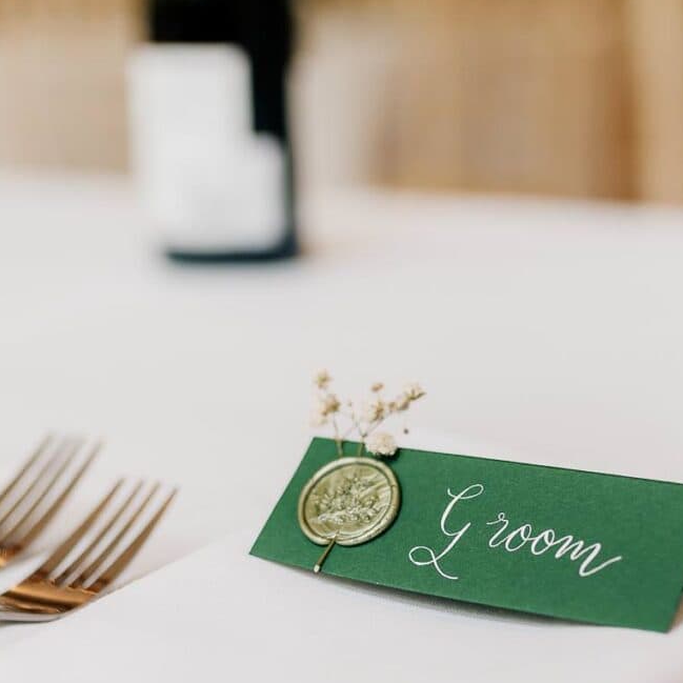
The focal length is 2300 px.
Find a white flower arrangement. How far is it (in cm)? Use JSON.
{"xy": [363, 415], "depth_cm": 50.4}
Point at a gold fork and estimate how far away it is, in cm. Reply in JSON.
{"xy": [16, 603], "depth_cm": 46.0}
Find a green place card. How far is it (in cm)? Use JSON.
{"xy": [520, 535], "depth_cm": 44.0}
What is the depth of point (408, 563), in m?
0.443
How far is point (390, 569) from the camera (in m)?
0.443
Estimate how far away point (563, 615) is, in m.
0.422
